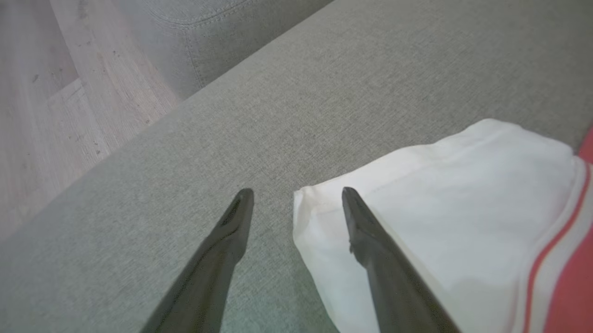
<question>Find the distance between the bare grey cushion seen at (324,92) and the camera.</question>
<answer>15.9 cm</answer>
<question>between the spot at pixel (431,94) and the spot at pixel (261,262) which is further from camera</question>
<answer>the spot at pixel (431,94)</answer>
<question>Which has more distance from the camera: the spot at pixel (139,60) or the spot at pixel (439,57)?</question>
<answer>the spot at pixel (139,60)</answer>
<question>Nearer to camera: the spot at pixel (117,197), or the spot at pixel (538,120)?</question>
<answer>the spot at pixel (538,120)</answer>
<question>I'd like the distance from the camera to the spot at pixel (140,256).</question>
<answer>13.4 cm</answer>
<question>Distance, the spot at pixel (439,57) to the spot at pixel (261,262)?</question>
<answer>18.1 cm</answer>
